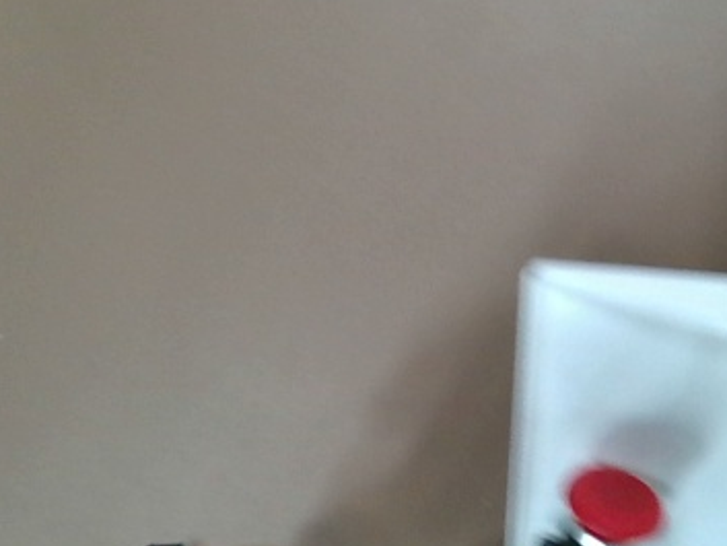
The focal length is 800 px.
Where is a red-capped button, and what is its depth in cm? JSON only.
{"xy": [612, 503], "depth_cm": 29.4}
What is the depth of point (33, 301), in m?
0.509
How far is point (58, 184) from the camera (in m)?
0.480
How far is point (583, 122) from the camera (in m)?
0.417
